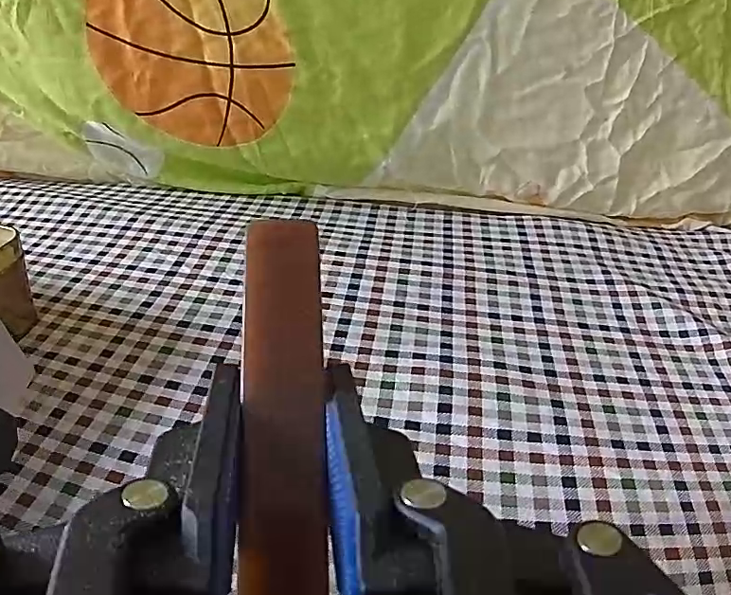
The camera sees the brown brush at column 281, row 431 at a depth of 10.3 cm.
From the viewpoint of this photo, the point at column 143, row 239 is 37.0 cm away.
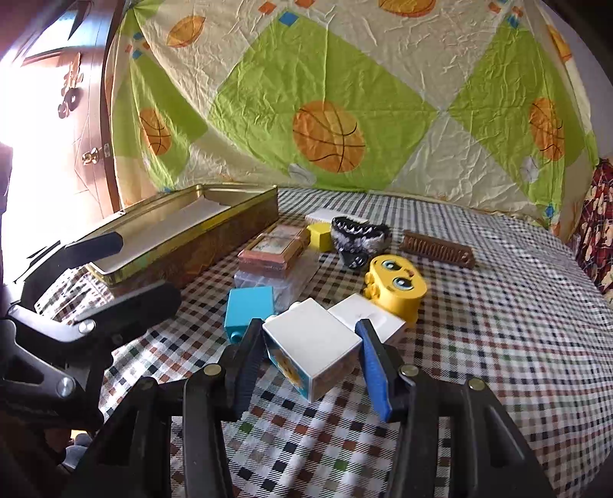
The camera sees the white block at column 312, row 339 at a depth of 10.0 cm.
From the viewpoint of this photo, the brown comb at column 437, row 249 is 24.8 cm away.
